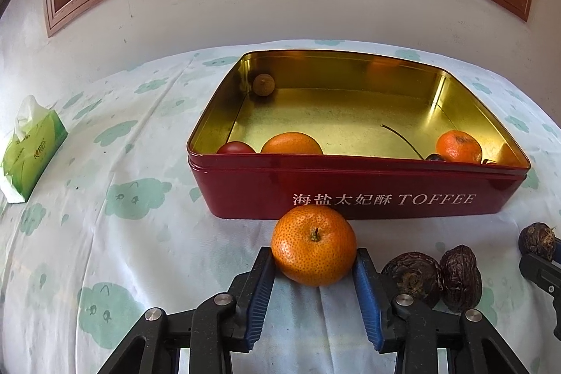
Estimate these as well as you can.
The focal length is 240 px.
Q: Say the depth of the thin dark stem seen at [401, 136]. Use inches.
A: 8.3 inches.
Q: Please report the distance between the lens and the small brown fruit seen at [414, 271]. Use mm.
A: The camera is 104 millimetres from the small brown fruit seen at [414, 271].
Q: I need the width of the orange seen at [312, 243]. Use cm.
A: I'd estimate 4.0 centimetres.
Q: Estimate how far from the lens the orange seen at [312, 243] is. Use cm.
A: That's 10.5 centimetres.
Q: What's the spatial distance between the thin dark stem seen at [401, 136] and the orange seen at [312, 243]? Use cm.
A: Estimated: 15.5 centimetres.
